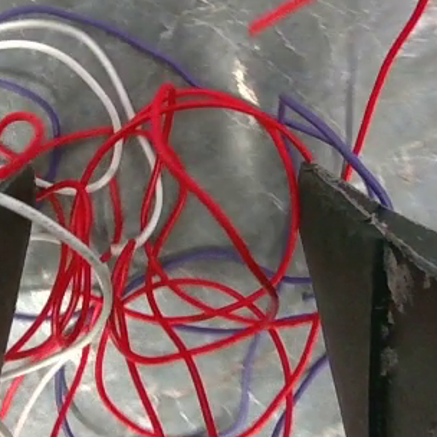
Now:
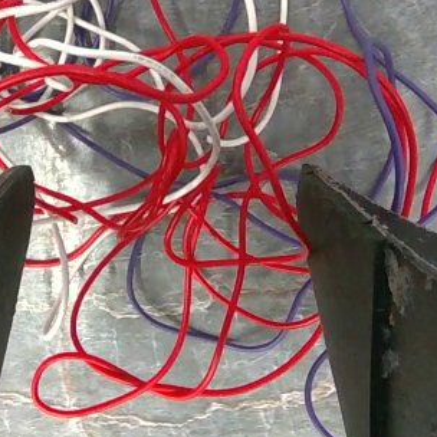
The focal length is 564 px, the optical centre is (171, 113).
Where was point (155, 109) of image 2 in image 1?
hidden
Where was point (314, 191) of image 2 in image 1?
on the gripper
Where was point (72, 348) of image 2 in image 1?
out of view
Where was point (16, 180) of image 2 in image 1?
on the gripper
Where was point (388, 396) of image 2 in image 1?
on the gripper
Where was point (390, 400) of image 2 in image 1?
on the gripper
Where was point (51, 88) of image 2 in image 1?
out of view
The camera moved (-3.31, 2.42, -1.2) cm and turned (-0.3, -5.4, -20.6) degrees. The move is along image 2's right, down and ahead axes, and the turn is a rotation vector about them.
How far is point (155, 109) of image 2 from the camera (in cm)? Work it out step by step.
Match in image 1: hidden, so can't triangulate
Estimated depth ≈ 17.5 cm
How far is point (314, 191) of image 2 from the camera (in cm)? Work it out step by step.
Match in image 1: it moves with the camera, so can't triangulate
Estimated depth ≈ 13.4 cm
